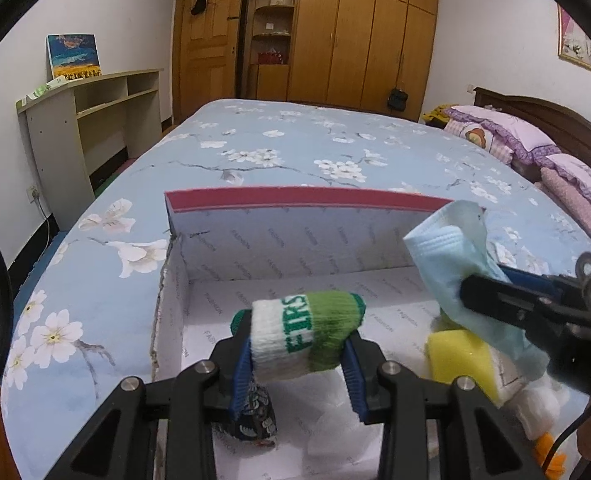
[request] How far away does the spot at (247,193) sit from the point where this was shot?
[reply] roughly 15.8 cm
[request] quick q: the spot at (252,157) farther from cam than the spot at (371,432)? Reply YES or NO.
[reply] YES
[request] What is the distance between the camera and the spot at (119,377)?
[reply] roughly 12.6 cm
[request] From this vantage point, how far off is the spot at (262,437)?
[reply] roughly 10.6 cm
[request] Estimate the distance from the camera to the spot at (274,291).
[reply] roughly 20.8 cm
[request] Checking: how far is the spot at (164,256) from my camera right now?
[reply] roughly 22.2 cm
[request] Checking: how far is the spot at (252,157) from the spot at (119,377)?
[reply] roughly 41.0 cm
